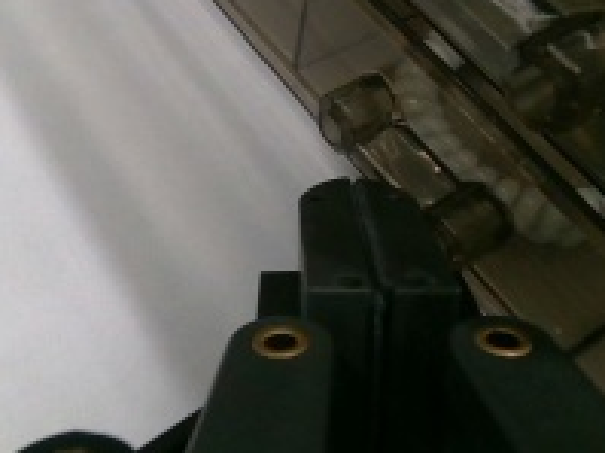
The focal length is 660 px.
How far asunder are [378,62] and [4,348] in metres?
0.074

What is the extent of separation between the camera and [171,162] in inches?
4.81

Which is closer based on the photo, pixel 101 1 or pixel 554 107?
pixel 554 107

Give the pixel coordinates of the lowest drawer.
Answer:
(293, 19)

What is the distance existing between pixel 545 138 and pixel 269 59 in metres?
0.067

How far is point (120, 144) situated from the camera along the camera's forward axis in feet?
0.402

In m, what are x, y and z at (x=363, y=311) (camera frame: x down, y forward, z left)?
(0.009, 0.071, -0.006)

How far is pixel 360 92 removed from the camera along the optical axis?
0.352 feet

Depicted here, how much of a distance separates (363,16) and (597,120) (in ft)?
0.139

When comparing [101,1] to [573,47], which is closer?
[573,47]

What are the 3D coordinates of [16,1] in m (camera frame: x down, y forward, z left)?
(-0.048, 0.137, 0.061)

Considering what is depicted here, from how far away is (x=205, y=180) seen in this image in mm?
121

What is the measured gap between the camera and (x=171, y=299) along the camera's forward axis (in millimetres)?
110

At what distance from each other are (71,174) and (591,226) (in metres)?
0.086

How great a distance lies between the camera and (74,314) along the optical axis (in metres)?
0.106

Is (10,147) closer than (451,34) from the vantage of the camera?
No

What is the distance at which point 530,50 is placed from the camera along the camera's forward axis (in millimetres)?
68

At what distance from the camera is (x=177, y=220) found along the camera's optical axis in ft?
0.382
